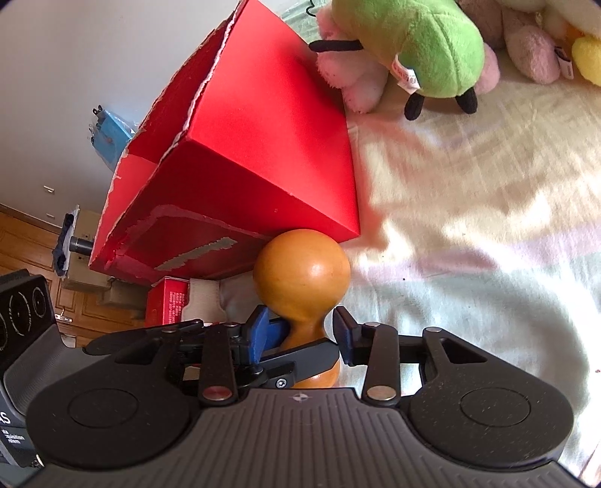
The vector from the spot at (356, 243) to the pale bedsheet seen at (469, 225) has a length of 7.6cm.
From the lens, the spot at (74, 309) is about 186.7cm away.
Of the two, the spot at (367, 97) and the pale bedsheet seen at (469, 225), the farther is the spot at (367, 97).
Comparing the spot at (356, 243) with the spot at (476, 176), the nearer to the camera is the spot at (476, 176).
From the viewpoint of this photo, the spot at (314, 451) is 4.0cm away.
A string stretched from the spot at (314, 451) to the spot at (367, 97) would measure 23.0cm.
Checking the spot at (314, 134) against the spot at (410, 92), the one with less depth is the spot at (410, 92).
